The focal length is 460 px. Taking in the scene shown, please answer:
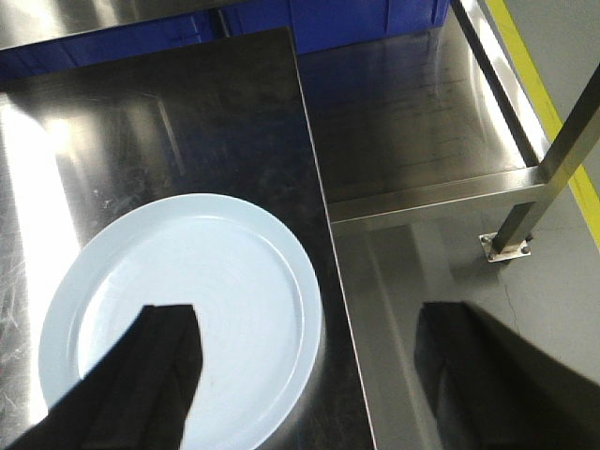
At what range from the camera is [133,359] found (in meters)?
0.091

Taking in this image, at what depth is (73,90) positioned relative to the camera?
441 mm

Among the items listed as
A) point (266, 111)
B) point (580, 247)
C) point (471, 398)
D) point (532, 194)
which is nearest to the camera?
point (471, 398)

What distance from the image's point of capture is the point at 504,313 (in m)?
1.071

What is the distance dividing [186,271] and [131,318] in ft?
0.152

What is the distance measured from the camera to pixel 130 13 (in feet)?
1.287

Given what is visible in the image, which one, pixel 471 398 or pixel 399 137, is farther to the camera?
pixel 399 137

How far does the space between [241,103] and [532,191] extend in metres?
0.589

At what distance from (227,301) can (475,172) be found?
633 mm

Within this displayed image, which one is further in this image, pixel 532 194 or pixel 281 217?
pixel 532 194

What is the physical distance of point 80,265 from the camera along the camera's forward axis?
1.069 ft

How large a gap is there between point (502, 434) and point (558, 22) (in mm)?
1856

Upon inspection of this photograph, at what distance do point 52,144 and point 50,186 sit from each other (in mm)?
45

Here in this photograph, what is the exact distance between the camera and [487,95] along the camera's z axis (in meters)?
0.909

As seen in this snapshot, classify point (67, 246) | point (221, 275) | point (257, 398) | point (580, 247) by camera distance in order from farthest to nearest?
point (580, 247) > point (67, 246) > point (221, 275) > point (257, 398)

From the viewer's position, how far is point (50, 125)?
42.4 centimetres

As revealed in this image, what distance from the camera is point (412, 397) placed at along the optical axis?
1.008 m

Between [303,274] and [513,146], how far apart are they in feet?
2.203

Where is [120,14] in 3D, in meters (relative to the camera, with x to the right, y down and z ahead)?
(-0.149, -0.161, 0.391)

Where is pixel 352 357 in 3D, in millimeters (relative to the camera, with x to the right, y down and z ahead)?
(33, 93, 293)

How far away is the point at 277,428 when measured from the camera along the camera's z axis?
27.7 cm

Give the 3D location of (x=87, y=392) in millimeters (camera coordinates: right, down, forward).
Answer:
(-38, 33, 83)

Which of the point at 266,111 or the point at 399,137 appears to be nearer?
the point at 266,111
